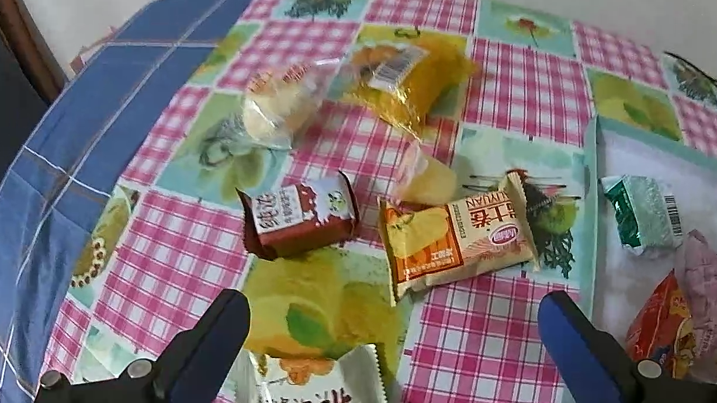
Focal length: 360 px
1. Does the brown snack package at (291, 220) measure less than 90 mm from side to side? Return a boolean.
True
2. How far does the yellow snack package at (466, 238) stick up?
38 mm.
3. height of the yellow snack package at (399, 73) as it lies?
50 mm.
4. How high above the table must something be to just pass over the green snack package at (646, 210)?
32 mm.
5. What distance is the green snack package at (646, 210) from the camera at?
208 mm.
